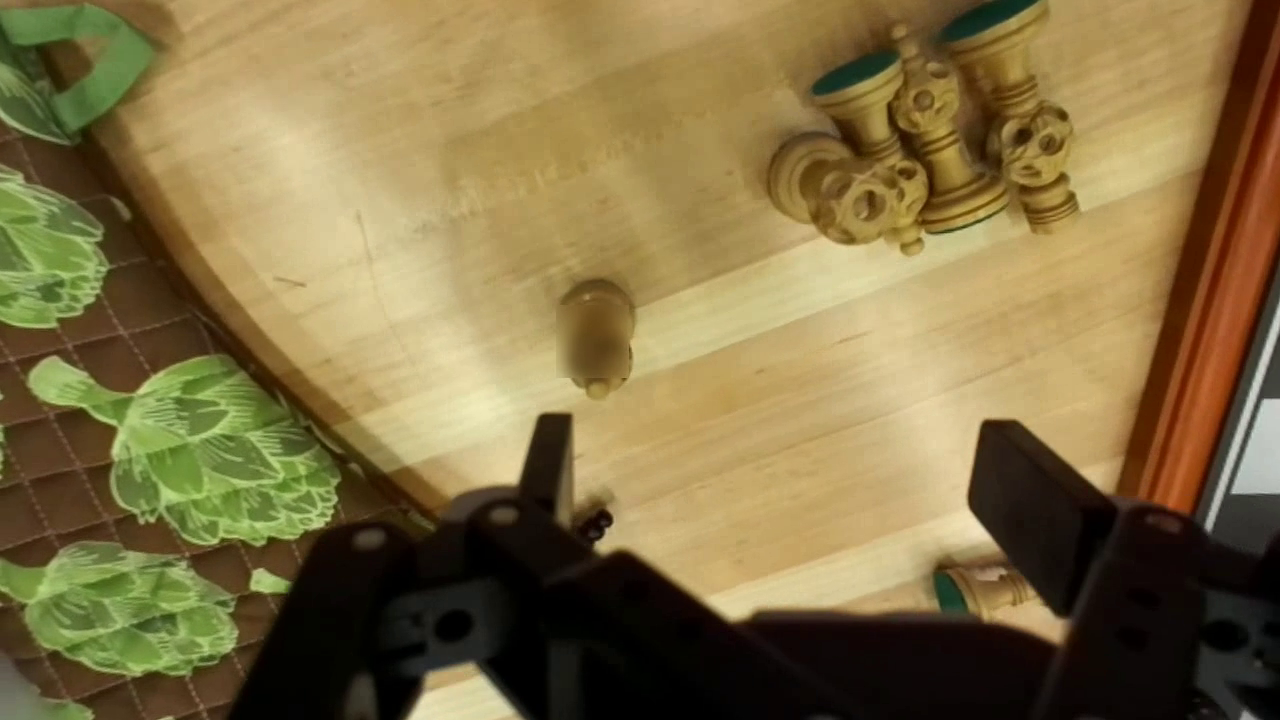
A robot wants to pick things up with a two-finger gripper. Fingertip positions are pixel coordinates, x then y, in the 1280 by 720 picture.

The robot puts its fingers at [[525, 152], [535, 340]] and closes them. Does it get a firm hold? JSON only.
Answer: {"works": false, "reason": "misses"}

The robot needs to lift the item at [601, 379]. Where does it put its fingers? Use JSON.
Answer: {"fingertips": [[539, 330], [654, 369]]}

